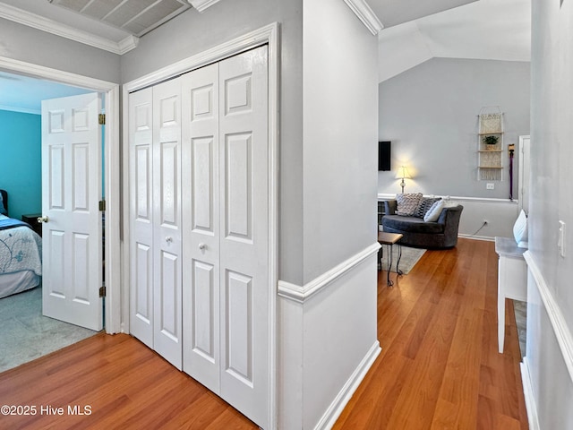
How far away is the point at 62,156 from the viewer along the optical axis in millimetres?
2637

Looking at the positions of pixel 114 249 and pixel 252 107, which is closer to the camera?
pixel 252 107

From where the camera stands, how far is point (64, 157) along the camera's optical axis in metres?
2.63

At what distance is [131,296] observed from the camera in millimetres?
2488

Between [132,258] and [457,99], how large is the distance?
22.6 feet

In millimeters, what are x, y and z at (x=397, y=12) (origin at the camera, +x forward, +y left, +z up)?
(1842, -674, 1231)

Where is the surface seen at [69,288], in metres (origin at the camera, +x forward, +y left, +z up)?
(2.67, 1.92, -0.65)

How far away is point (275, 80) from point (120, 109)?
1.67 meters

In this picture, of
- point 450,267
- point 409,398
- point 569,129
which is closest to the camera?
point 569,129

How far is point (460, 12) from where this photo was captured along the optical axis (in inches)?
164

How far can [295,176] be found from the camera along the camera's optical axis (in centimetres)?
139

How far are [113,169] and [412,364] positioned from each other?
271cm

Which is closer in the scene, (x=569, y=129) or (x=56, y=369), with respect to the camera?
(x=569, y=129)

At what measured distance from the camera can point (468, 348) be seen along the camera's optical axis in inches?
91.8

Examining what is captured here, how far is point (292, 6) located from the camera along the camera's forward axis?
4.47 ft

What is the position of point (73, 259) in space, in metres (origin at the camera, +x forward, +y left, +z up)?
(2.63, 1.85, -0.39)

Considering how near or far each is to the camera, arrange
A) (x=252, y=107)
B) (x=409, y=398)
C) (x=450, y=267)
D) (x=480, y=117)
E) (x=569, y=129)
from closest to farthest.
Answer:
1. (x=569, y=129)
2. (x=252, y=107)
3. (x=409, y=398)
4. (x=450, y=267)
5. (x=480, y=117)

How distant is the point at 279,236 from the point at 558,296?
108cm

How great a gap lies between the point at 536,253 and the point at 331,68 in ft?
4.70

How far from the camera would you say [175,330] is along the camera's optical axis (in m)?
2.07

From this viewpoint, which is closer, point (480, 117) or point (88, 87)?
point (88, 87)

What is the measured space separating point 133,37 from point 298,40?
1.59m

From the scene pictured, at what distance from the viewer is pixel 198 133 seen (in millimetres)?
1815
